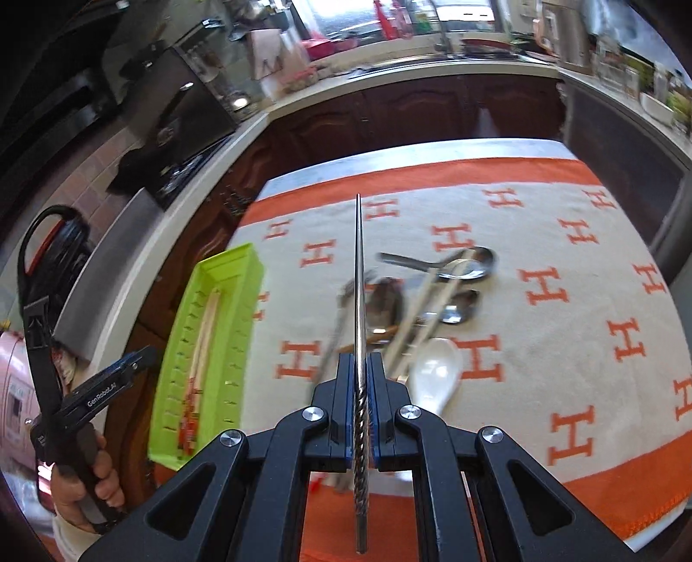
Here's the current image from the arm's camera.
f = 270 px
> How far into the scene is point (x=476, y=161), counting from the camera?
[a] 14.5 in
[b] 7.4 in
[a] 14.5 in
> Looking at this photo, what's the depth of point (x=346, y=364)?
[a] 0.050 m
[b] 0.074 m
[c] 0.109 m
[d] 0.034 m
[c] 0.109 m
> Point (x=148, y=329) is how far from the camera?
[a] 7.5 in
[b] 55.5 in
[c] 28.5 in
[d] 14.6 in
[d] 14.6 in
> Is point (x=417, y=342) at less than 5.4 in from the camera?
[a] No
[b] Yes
[a] No
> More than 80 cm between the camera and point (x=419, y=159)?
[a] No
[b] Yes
[a] No
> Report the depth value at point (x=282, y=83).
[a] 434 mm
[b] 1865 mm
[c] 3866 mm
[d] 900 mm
[d] 900 mm
